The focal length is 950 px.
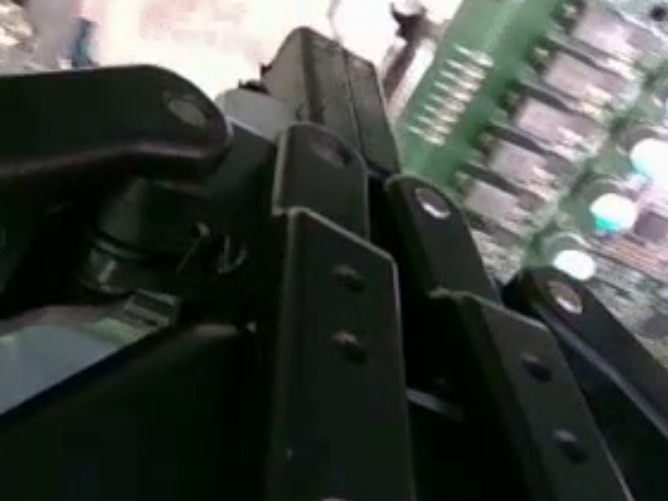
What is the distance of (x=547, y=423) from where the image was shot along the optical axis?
0.092m

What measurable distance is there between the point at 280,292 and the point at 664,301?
15.5 cm

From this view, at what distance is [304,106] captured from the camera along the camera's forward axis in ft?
0.457

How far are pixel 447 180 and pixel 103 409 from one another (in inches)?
5.41

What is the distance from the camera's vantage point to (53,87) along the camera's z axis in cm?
10.3

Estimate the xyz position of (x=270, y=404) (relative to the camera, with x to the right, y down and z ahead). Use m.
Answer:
(-0.005, 0.012, 0.077)

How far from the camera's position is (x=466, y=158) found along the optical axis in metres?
0.202

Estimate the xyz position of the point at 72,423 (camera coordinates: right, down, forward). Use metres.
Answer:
(-0.020, 0.013, 0.074)

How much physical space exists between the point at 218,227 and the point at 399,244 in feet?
0.076

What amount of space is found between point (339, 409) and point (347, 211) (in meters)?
0.039

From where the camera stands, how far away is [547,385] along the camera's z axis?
0.098 m

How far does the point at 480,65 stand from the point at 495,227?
0.120ft

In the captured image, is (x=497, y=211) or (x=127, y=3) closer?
(x=127, y=3)

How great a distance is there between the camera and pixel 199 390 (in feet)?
0.276

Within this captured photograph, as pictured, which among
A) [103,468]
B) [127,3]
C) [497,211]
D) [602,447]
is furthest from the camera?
[497,211]

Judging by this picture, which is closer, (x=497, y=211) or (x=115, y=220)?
(x=115, y=220)

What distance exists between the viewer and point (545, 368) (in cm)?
10.1

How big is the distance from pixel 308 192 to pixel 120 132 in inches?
0.93

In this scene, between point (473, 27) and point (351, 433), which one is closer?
point (351, 433)

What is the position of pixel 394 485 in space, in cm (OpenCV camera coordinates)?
(0.4, 1.8, 7.5)

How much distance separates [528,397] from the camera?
0.094m

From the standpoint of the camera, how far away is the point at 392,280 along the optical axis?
10.2 cm

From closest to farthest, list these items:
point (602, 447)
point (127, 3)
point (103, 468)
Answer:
point (103, 468) → point (602, 447) → point (127, 3)
